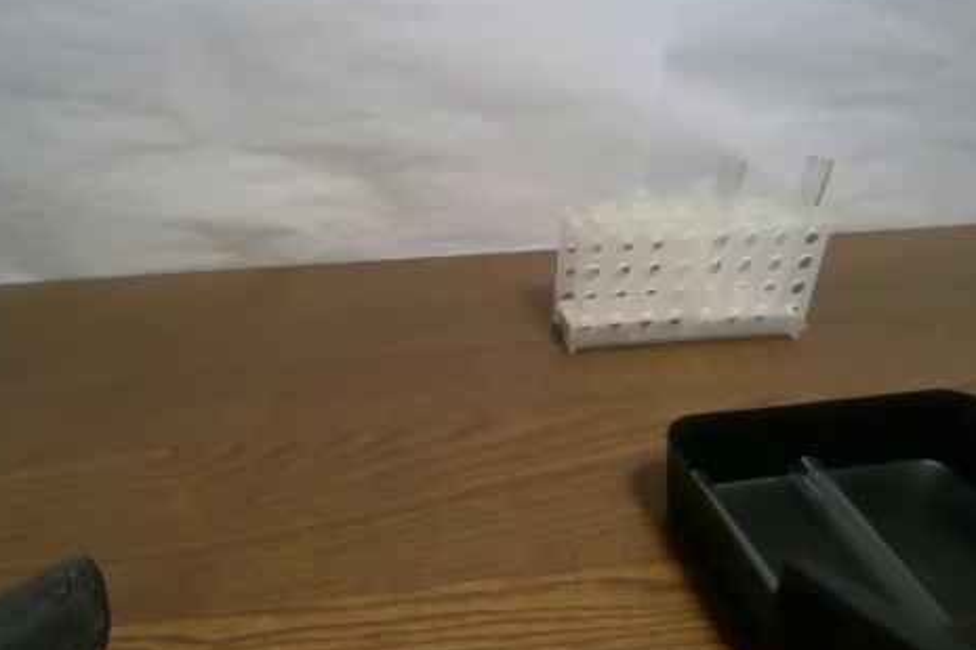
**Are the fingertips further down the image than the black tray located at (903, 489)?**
yes

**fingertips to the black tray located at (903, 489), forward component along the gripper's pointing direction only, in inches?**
9.2 inches

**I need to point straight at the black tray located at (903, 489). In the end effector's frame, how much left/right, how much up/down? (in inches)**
right 9.2 inches and down 6.0 inches

